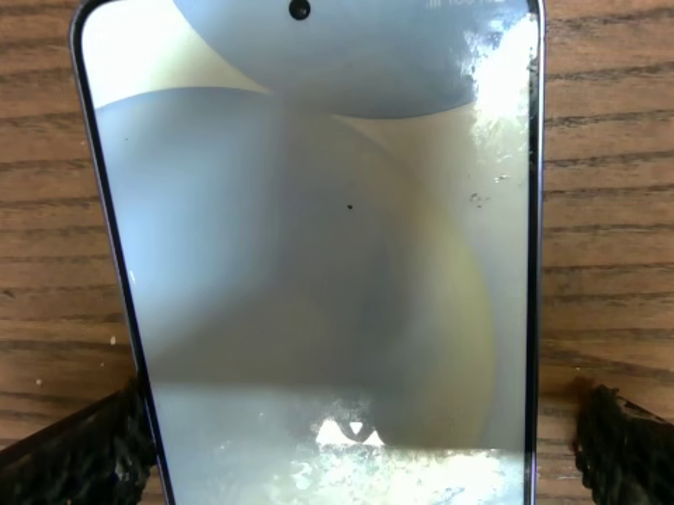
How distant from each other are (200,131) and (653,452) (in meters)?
0.095

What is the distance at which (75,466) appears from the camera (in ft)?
0.250

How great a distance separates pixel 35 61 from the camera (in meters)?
0.086

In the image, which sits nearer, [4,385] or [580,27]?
[580,27]

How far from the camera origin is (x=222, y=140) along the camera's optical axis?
3.29 inches

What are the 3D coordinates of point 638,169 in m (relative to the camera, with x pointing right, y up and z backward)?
(0.056, 0.016, -0.081)

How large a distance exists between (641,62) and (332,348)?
78mm

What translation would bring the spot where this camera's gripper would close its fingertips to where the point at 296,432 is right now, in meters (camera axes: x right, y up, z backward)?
(-0.016, -0.004, -0.002)

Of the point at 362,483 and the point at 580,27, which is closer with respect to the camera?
the point at 580,27

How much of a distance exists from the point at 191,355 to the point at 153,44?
5.9cm

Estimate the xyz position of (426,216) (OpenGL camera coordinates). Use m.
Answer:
(0.017, 0.007, -0.084)

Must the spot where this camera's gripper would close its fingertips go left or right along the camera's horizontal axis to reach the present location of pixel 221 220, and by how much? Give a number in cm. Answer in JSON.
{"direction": "left", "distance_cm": 2.9}

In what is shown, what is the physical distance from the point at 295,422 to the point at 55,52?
0.083 m

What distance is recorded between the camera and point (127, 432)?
0.295 ft

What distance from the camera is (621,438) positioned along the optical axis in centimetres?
8.0

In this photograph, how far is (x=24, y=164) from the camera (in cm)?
9.0

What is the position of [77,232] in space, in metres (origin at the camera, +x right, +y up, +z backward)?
(-0.050, 0.004, -0.093)

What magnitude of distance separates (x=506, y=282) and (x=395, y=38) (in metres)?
0.049

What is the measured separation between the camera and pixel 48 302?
0.318 feet

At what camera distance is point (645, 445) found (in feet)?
0.240

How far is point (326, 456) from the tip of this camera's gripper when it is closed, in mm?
14

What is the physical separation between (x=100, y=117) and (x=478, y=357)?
84mm

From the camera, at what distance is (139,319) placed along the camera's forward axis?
3.71 inches
